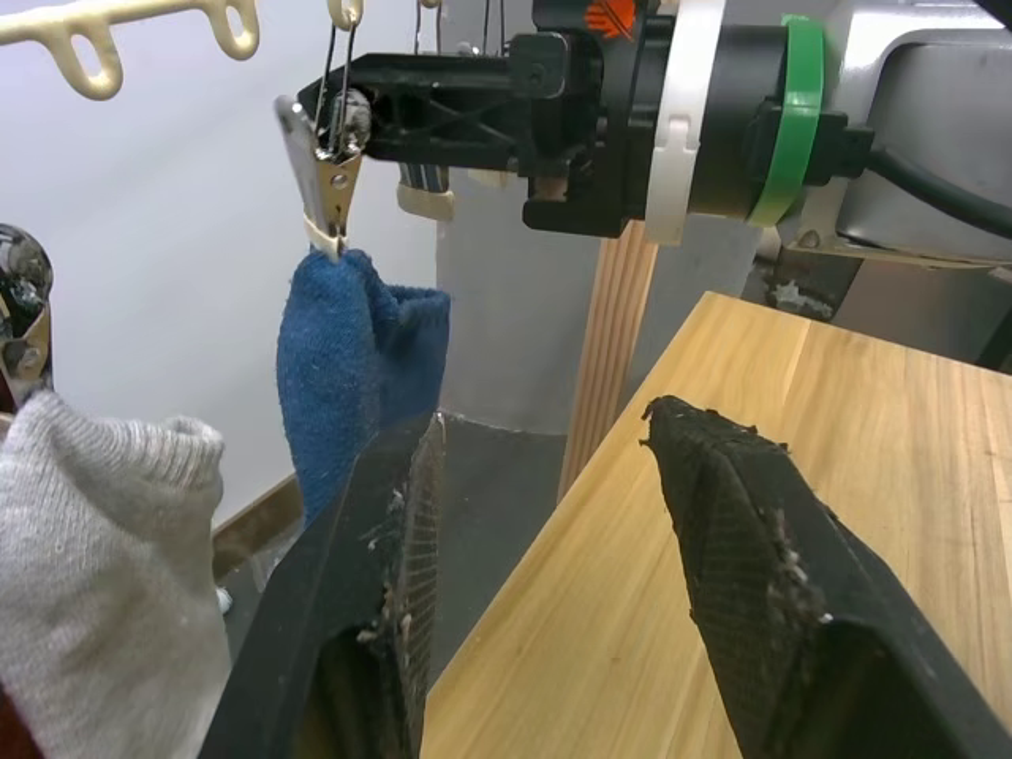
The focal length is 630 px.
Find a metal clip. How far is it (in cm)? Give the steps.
Pixel: (324, 181)
Opposite edges: (297, 180), (359, 164)
Span in pixels = sqrt((359 - 297)^2 + (180 - 164)^2) = 64 px
Real span: about 1.6 cm
Depth = focal length * real span / span in pixels = 630 * 1.6 / 64 = 15.8 cm
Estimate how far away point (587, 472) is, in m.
0.367
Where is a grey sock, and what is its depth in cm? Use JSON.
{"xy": [114, 647], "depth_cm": 15.8}
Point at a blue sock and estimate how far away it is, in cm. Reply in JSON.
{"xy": [364, 340], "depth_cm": 18.1}
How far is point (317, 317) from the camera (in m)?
0.176
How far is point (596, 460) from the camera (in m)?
0.374
